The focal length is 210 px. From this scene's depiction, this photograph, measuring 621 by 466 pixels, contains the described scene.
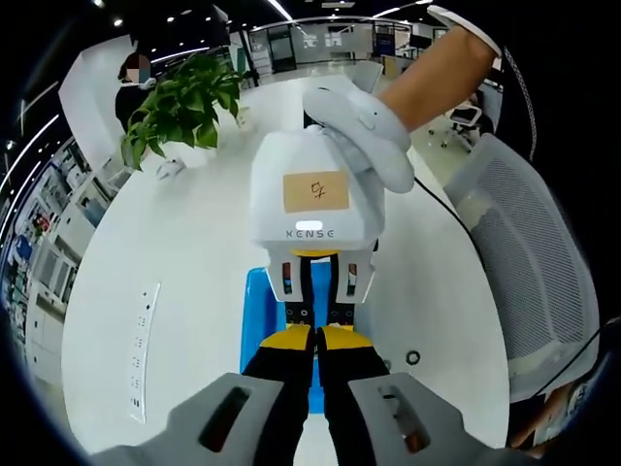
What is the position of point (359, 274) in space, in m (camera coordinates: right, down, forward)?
(0.034, 0.031, 0.151)

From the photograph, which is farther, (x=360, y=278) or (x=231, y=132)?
(x=231, y=132)

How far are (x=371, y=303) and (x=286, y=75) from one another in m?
5.973

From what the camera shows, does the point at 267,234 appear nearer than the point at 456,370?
Yes

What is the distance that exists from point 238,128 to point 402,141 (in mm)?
790

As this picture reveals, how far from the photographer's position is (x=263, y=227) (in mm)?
80

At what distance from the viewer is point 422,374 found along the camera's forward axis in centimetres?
18.0

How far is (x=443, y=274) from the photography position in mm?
256

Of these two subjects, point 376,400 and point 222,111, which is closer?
point 376,400

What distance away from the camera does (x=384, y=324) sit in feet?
0.753

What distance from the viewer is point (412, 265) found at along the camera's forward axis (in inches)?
10.79

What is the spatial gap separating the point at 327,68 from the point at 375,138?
604.3cm

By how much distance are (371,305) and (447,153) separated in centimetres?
211.5

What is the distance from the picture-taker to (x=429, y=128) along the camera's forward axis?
2014 millimetres

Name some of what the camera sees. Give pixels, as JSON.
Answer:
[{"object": "mesh chair", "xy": [524, 262]}]

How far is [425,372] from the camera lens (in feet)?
0.594

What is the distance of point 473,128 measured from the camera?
154.7 cm

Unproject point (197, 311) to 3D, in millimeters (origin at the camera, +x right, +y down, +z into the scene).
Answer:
(-182, 120, 265)
